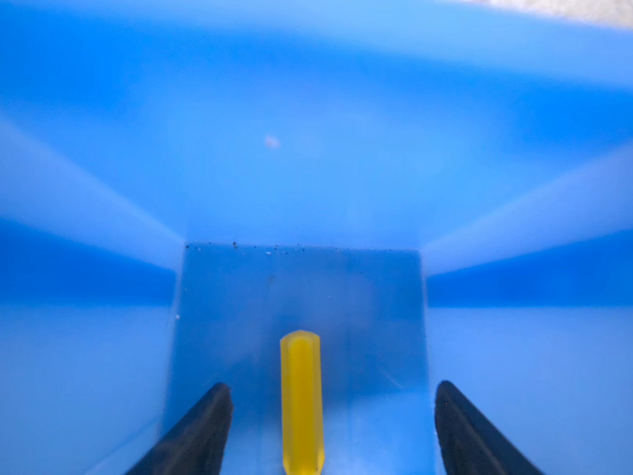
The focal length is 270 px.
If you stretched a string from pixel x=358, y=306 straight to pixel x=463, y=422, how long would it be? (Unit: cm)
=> 7.1 centimeters
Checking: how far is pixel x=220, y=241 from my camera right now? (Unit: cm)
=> 13.5 centimeters
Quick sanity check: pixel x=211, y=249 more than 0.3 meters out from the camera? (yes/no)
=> no
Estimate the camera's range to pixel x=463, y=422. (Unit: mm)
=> 71 millimeters
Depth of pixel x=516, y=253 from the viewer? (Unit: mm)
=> 89 millimeters
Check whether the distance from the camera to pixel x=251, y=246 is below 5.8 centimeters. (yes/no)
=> no
